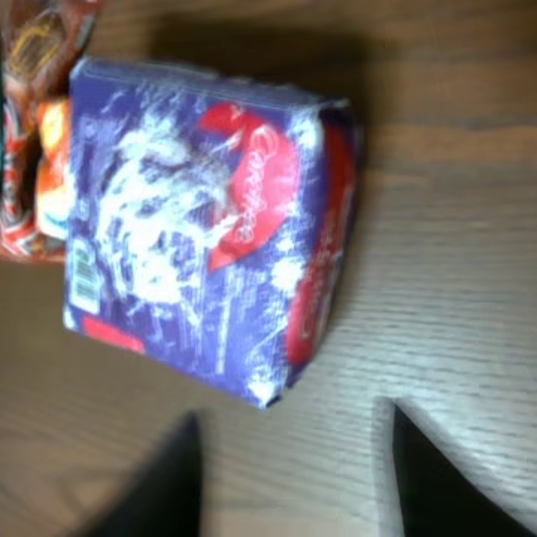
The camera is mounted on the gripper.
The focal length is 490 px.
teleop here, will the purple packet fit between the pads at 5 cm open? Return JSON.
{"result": false}
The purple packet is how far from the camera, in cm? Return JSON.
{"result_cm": 17.4}
